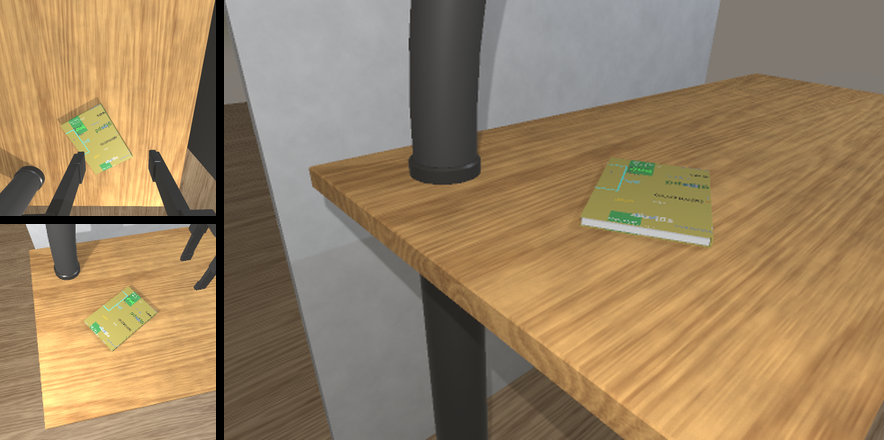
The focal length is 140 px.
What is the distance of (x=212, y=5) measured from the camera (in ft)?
1.02

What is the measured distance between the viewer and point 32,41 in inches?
14.08

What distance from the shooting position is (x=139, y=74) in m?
0.37

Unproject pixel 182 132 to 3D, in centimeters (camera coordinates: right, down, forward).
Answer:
(22.4, 7.3, 40.8)

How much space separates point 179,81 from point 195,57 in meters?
0.07

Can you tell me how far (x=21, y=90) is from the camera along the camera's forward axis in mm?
396

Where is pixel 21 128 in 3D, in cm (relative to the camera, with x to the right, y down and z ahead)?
(-25.2, 6.0, 43.0)

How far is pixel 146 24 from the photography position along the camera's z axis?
13.04 inches

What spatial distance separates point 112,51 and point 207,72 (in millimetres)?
587

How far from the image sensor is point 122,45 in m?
0.35

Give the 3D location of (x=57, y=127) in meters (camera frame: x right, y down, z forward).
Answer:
(-0.147, 0.056, 0.423)

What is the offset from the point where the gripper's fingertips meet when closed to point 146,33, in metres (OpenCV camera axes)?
(0.084, -0.236, 0.188)

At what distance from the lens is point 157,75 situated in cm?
36.4

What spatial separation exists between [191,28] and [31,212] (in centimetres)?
225.8

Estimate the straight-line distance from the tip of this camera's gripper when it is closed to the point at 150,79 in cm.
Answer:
27.5

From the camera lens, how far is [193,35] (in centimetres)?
33.2

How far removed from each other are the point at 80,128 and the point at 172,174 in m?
0.33

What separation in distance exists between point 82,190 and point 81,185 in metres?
0.02

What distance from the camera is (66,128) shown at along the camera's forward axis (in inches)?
16.15

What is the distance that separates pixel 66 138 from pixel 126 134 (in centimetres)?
17.8

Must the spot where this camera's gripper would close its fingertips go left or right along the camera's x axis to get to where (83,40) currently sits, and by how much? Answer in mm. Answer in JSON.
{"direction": "left", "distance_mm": 69}
